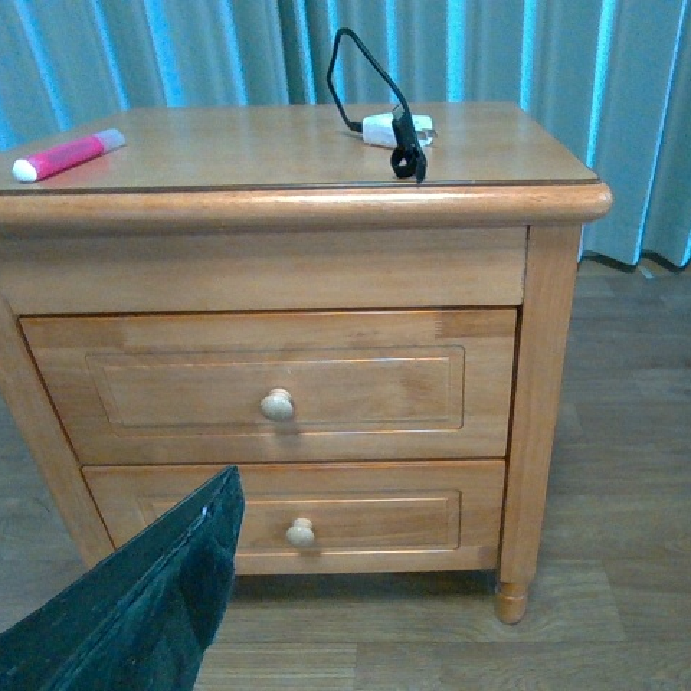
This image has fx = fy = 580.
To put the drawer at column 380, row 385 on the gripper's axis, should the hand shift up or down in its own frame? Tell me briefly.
Shift down.
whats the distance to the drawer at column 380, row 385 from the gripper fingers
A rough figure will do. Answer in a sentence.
The drawer at column 380, row 385 sits 0.35 metres from the gripper's fingertips.
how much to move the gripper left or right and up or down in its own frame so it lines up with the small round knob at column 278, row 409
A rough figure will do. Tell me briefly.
It's 0.12 metres to the left and 0.19 metres down.
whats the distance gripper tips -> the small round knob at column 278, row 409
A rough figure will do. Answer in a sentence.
The gap from the gripper tips to the small round knob at column 278, row 409 is around 0.36 metres.
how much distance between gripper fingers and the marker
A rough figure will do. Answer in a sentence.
The gap between the jaw tips and the marker is about 0.44 metres.
